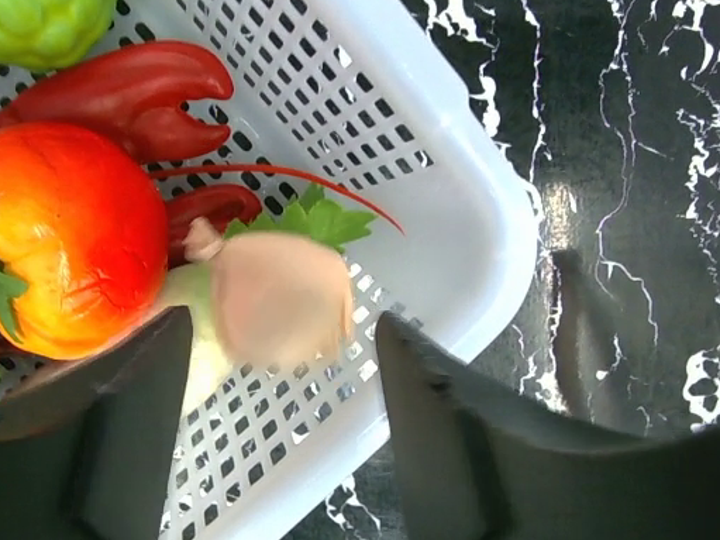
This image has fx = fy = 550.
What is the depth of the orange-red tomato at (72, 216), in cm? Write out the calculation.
Real size: about 5.2 cm
Opposite edges: (4, 268), (139, 166)
Size in the image = sqrt((139 - 4)^2 + (268 - 166)^2) = 169 px
Distance from the camera = focal length * real size / size in the image = 550 * 5.2 / 169 = 16.9 cm
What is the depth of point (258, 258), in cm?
19.3
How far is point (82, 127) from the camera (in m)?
0.185
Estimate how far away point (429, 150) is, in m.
0.170
